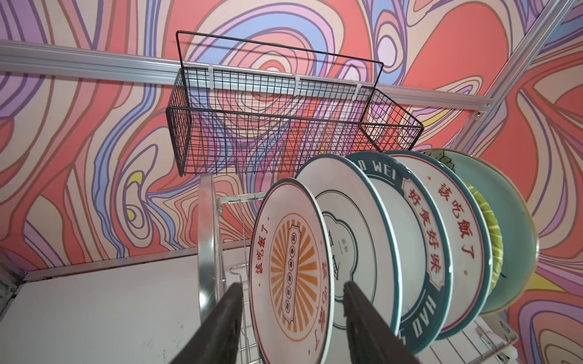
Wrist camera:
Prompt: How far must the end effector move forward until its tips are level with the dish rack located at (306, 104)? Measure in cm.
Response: 42.3 cm.

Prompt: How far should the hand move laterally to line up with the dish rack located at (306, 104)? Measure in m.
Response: 0.036 m to the right.

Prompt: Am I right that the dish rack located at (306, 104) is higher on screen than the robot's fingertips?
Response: Yes.

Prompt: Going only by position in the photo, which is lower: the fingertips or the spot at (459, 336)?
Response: The spot at (459, 336).

